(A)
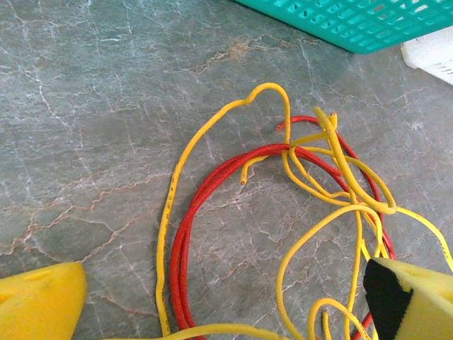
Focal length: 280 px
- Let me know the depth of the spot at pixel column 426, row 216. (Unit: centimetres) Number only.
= 23.2
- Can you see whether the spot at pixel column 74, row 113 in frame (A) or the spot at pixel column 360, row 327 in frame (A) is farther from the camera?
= spot at pixel column 360, row 327 in frame (A)
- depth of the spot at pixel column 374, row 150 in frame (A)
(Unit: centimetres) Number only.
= 21.6
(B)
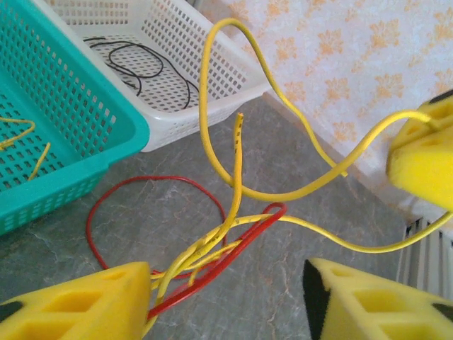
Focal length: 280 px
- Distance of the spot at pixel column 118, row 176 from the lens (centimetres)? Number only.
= 34.3
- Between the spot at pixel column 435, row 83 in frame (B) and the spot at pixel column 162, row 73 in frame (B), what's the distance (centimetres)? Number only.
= 48.9
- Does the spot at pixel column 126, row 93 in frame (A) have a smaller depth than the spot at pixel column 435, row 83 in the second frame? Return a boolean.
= true
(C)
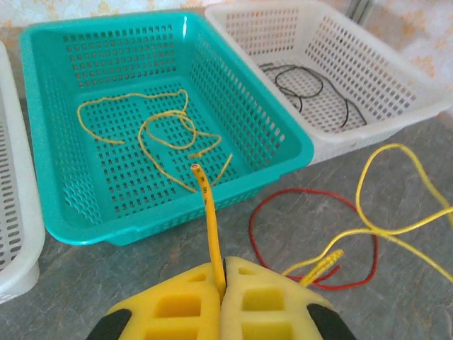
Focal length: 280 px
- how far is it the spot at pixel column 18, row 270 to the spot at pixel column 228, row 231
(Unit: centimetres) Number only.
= 21.1
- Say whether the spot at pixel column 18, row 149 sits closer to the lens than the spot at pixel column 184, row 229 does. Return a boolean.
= true
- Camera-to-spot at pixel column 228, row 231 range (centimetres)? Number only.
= 34.1
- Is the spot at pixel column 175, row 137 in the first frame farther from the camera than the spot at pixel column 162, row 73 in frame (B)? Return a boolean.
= false
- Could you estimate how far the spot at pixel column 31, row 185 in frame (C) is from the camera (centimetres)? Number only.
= 23.1
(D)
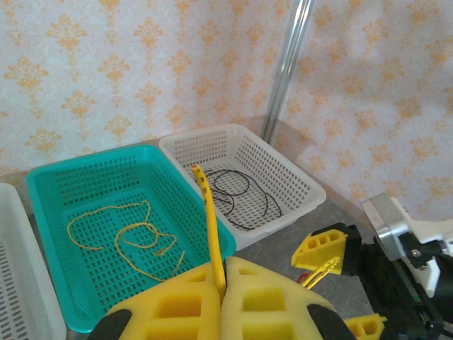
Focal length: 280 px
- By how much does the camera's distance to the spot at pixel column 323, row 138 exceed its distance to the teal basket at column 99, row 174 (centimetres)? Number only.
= 19.6
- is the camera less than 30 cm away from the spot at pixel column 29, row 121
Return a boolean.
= false
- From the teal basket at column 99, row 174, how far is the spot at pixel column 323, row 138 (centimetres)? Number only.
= 60.1
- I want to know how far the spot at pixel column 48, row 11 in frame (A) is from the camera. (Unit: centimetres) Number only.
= 11.6
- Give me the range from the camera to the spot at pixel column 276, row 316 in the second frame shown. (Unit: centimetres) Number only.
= 31.6
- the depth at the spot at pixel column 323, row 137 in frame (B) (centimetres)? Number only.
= 64.8
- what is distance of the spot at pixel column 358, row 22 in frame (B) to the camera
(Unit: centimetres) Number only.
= 51.4
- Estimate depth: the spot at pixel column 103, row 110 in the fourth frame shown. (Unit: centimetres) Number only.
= 55.9
